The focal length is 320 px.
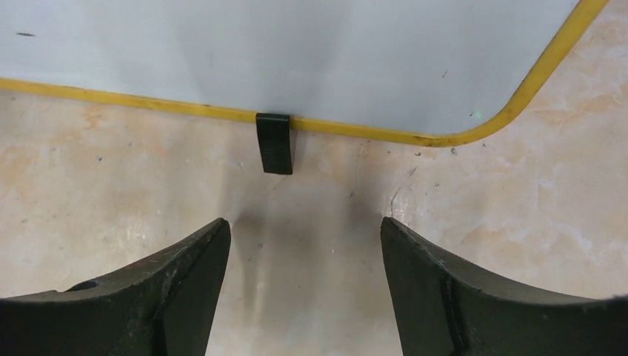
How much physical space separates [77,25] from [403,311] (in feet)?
0.49

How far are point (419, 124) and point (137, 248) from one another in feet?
0.47

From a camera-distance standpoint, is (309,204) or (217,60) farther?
(309,204)

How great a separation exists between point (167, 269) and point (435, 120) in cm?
10.1

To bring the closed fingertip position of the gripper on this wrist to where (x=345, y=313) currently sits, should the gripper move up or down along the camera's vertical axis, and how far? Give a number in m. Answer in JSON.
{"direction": "down", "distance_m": 0.044}

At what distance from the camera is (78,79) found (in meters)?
0.12

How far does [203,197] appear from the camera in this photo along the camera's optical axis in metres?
0.16

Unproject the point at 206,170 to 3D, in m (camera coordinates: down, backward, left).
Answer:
(-0.005, -0.157, 0.053)

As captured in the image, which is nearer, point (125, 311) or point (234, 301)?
point (125, 311)

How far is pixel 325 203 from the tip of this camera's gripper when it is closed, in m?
0.01

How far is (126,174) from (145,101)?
0.155 feet

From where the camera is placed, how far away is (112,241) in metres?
0.16

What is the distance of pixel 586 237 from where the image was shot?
0.509 ft

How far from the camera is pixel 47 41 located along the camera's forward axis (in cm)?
11.3

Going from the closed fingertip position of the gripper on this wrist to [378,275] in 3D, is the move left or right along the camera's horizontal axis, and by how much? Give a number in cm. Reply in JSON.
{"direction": "right", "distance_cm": 3.5}

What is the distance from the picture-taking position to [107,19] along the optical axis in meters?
0.10

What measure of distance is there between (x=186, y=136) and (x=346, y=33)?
9.8cm

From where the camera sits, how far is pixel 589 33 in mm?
157

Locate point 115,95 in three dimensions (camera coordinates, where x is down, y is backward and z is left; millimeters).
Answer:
(-34, -129, 81)

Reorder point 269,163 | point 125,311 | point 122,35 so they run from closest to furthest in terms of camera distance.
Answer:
point 125,311 → point 122,35 → point 269,163

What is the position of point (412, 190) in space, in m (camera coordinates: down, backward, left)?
(0.005, -0.156, -0.048)

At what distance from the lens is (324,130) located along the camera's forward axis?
0.13 m

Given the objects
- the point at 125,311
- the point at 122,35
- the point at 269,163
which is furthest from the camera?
the point at 269,163

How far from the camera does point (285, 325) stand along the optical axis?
0.510ft

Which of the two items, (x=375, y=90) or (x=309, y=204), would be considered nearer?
(x=375, y=90)

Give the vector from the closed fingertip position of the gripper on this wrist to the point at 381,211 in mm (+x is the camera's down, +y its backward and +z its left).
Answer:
(-6, -7, -36)

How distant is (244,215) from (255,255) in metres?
0.02
